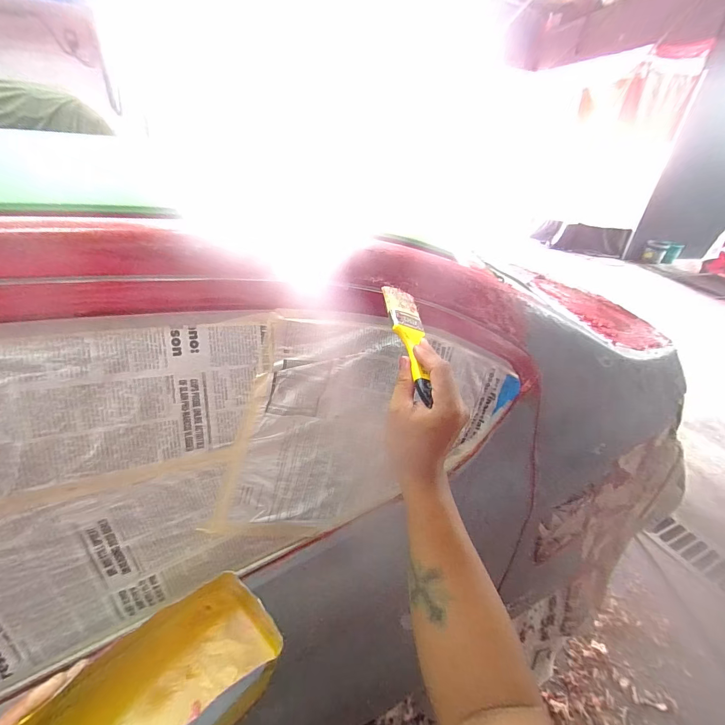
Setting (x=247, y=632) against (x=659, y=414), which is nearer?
(x=247, y=632)

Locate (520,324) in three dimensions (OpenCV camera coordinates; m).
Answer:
(0.281, -0.067, 0.646)

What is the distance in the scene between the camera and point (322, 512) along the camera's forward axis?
499 mm

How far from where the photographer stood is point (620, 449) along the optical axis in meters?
0.832

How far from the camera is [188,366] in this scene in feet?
1.302

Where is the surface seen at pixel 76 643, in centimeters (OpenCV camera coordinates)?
(-30.7, 30.2, 38.9)

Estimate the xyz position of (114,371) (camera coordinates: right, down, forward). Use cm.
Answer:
(-25.0, 0.9, 36.5)

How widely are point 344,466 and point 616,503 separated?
785 millimetres

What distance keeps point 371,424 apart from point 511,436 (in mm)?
328

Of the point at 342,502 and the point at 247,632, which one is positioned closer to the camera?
the point at 247,632

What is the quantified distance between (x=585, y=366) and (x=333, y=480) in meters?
0.616

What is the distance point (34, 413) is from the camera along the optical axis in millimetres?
335

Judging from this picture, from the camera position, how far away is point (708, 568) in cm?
193.3

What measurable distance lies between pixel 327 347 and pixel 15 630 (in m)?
0.429

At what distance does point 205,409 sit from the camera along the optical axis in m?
0.408

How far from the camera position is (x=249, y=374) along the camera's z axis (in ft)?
1.408

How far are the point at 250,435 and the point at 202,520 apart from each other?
113 mm

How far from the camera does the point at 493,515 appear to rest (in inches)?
27.63

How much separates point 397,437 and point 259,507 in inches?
8.22

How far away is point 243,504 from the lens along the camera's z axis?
44.7 centimetres

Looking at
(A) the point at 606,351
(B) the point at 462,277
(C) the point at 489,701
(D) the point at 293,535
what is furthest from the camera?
(A) the point at 606,351

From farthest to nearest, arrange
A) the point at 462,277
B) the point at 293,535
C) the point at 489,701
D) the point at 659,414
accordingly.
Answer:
the point at 659,414, the point at 462,277, the point at 293,535, the point at 489,701

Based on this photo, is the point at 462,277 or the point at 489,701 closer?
the point at 489,701
